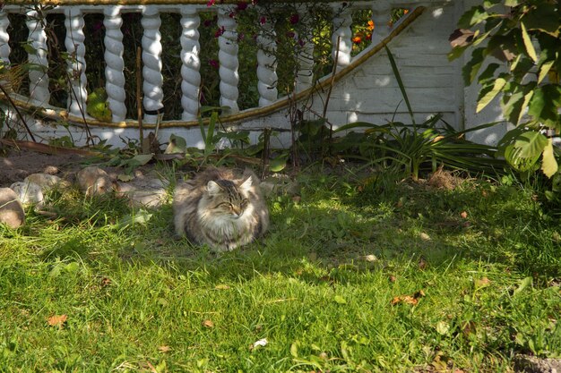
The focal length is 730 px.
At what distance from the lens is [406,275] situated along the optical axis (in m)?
4.21

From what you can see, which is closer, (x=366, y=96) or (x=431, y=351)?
(x=431, y=351)

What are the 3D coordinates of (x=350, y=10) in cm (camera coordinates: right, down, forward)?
(62, -156, 646)

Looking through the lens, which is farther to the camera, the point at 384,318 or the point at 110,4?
the point at 110,4

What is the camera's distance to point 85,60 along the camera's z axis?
7.44 m

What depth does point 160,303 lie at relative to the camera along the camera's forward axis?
3.90 m

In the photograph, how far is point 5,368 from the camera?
131 inches

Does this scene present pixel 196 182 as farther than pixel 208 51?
No

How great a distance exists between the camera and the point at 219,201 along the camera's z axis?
479 cm

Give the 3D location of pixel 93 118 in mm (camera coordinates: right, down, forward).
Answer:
(-1760, -641, 6879)

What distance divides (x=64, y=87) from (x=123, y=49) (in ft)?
2.17

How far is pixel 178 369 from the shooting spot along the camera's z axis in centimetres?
337

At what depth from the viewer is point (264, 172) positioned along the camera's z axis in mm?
6043

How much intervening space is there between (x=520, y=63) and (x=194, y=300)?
2031 mm

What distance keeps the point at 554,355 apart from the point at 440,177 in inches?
95.6

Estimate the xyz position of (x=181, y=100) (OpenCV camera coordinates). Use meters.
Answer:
(-0.98, -0.85, 7.25)

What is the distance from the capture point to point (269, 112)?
676 centimetres

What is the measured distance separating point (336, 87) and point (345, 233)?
83.2 inches

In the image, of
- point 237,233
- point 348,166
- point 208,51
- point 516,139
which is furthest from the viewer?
point 208,51

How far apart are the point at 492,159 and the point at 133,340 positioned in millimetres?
3392

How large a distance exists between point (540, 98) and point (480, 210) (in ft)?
6.48

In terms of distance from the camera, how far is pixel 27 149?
21.1 feet

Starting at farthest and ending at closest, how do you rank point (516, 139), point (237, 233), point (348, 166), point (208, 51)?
1. point (208, 51)
2. point (348, 166)
3. point (237, 233)
4. point (516, 139)
